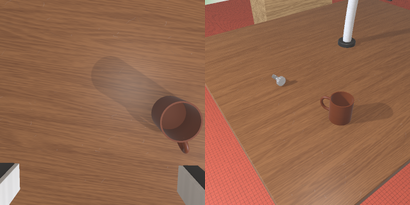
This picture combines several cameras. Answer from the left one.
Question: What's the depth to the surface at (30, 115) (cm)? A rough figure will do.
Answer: 48

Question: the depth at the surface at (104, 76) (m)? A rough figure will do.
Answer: 0.47

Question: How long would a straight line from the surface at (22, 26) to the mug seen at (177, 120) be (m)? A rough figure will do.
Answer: 0.38

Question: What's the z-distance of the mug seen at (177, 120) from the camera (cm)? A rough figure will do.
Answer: 47

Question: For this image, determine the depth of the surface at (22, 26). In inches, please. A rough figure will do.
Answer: 18

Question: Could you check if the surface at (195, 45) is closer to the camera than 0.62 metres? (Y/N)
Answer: Y.

